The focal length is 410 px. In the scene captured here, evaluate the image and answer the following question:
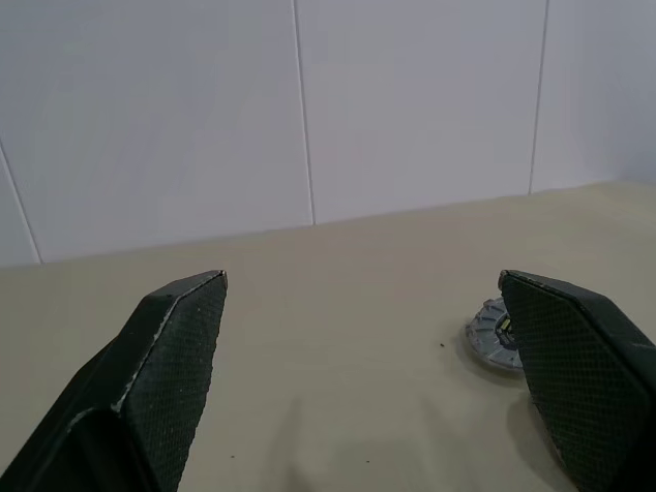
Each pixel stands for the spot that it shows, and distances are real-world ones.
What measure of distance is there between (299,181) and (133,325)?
0.546 meters

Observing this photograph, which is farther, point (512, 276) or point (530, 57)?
point (530, 57)

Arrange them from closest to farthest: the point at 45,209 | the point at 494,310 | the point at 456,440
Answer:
1. the point at 456,440
2. the point at 494,310
3. the point at 45,209

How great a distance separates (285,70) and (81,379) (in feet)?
1.825

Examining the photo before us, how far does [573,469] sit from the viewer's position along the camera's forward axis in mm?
73

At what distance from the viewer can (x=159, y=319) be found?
70mm

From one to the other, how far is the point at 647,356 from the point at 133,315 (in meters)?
0.083

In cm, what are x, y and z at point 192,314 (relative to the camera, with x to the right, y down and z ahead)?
(-2.7, 1.4, 8.1)

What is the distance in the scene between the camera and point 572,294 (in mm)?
76

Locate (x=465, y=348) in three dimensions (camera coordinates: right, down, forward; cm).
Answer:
(9.8, 7.4, 29.2)

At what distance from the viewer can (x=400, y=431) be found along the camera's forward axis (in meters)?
0.224

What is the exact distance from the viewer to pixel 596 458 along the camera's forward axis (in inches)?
2.63

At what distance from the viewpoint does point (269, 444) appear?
0.728 feet

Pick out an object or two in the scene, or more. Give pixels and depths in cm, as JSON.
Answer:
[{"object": "lid", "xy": [490, 333], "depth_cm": 26.8}]

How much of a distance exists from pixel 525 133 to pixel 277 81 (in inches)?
15.80

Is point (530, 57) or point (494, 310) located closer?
point (494, 310)

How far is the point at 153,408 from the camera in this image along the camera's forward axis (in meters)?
0.063

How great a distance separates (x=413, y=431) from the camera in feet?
0.733
